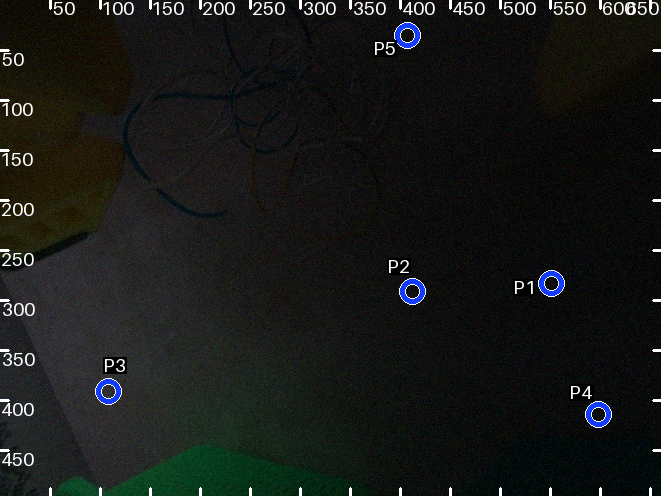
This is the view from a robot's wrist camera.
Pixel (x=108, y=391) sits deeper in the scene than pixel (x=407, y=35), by 24.2 cm.
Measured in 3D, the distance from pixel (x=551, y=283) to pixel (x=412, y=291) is 6.0 cm.
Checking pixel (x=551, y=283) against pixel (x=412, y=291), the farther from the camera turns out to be pixel (x=412, y=291).
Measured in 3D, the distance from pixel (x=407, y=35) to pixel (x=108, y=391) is 42.6 cm.
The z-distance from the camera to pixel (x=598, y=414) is 16.2 cm.
